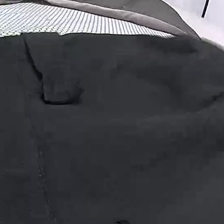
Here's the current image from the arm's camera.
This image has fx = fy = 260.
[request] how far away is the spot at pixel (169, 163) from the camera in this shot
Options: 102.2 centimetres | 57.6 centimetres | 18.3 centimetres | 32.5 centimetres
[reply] 18.3 centimetres
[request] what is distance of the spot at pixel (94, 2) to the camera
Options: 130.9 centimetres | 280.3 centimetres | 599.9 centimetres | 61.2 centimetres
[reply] 61.2 centimetres
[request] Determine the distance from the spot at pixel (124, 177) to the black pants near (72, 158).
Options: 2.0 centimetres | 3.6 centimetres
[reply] 3.6 centimetres
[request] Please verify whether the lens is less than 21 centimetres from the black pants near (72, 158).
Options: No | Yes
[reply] Yes
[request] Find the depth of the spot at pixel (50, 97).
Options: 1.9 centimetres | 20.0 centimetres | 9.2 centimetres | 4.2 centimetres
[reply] 20.0 centimetres
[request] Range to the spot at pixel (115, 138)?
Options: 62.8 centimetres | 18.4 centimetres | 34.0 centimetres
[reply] 18.4 centimetres
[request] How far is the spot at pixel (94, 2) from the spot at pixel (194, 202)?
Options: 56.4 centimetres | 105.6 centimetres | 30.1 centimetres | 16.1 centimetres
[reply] 56.4 centimetres
